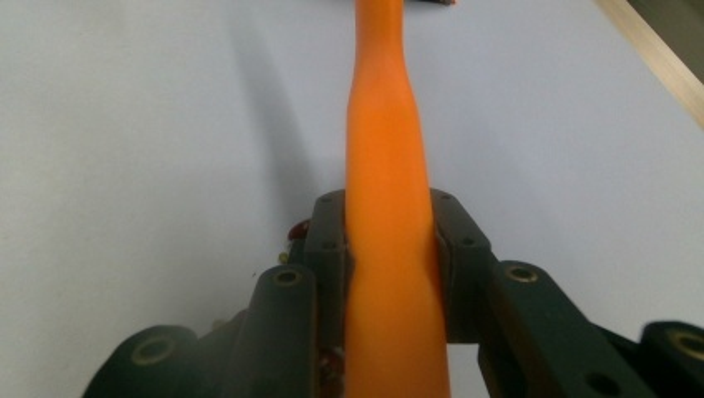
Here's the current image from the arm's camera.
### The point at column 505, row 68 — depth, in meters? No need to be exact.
Estimated at 0.25 meters.

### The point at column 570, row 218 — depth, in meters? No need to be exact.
Estimated at 0.19 meters.

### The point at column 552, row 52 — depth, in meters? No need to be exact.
Estimated at 0.27 meters.

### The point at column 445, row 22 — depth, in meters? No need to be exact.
Estimated at 0.26 meters.

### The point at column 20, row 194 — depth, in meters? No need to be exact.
Estimated at 0.14 meters.

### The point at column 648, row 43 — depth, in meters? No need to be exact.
Estimated at 0.35 meters.

